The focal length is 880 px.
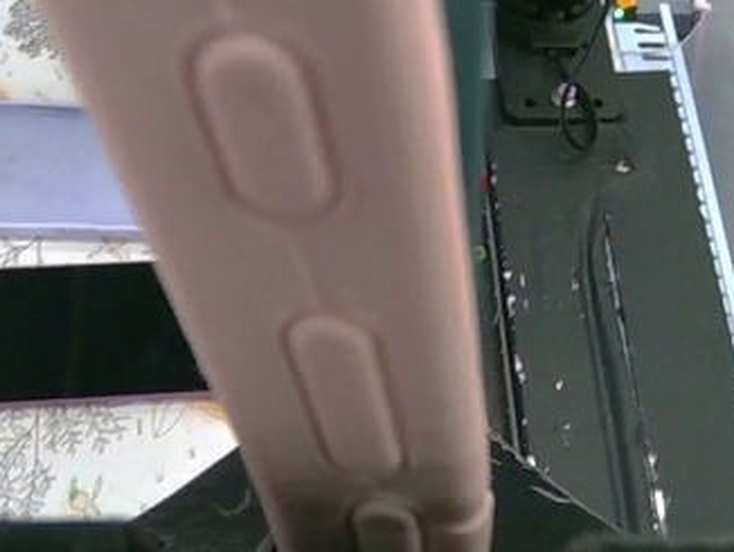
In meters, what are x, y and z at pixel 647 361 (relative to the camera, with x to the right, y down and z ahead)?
(0.146, 0.044, 0.452)

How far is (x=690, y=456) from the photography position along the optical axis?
43.4 cm

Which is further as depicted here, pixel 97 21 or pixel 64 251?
pixel 64 251

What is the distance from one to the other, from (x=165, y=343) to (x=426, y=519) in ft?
1.248

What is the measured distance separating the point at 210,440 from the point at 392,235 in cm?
39.2

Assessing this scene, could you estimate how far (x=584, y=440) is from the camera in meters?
0.435

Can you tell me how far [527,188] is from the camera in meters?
0.488

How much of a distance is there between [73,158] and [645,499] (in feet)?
1.119

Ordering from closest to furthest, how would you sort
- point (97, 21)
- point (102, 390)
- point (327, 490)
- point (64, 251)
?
point (97, 21) → point (327, 490) → point (102, 390) → point (64, 251)

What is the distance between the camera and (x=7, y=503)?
40.4cm

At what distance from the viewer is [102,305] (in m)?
0.436

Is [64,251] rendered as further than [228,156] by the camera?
Yes

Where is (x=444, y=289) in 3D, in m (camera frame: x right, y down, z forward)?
(0.004, 0.001, 0.049)

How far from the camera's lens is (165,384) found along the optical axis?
0.422 m

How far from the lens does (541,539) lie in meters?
0.076

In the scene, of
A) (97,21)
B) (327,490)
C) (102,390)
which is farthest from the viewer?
(102,390)

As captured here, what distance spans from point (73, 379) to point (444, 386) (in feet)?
1.297

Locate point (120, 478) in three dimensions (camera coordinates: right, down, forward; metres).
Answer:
(-0.115, 0.094, 0.412)

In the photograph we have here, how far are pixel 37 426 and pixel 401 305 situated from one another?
40.7 centimetres

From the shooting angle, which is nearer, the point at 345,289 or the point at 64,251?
the point at 345,289

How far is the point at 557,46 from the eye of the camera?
515 millimetres

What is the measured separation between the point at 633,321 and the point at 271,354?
1.426ft

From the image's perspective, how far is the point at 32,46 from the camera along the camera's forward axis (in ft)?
1.640
